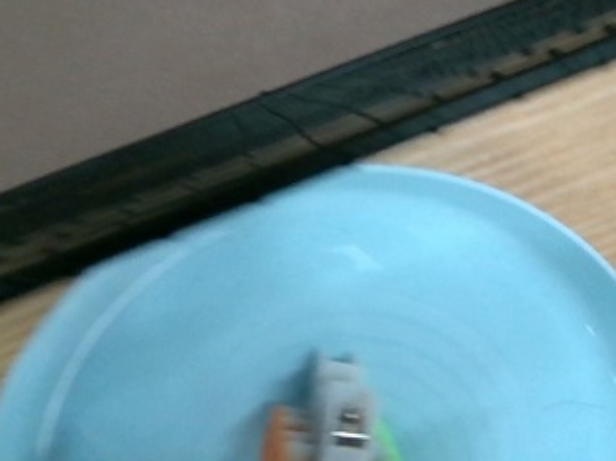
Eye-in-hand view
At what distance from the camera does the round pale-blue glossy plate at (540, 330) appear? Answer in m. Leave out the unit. 0.201
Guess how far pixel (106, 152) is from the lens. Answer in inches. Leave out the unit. 13.6
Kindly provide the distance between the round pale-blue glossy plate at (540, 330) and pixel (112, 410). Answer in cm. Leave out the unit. 11.3
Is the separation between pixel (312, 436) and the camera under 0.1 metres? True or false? false
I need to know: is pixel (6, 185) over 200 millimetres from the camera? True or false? true
